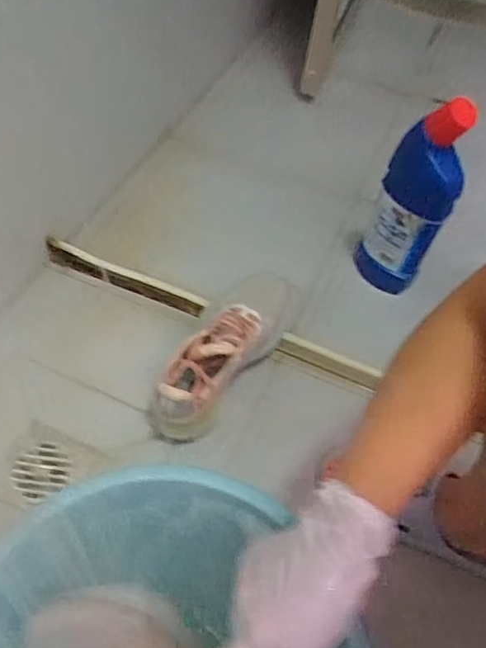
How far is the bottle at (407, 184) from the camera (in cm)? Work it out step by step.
Edge pixels: (465, 97), (371, 285)
Physical size ≈ 28.6 cm
Size in pixels = √((465 - 371)² + (285 - 97)²) = 210 px
Focal length ≈ 520 px
Distance = focal length · physical size / size in pixels = 520 · 28.6 / 210 = 70.8 cm
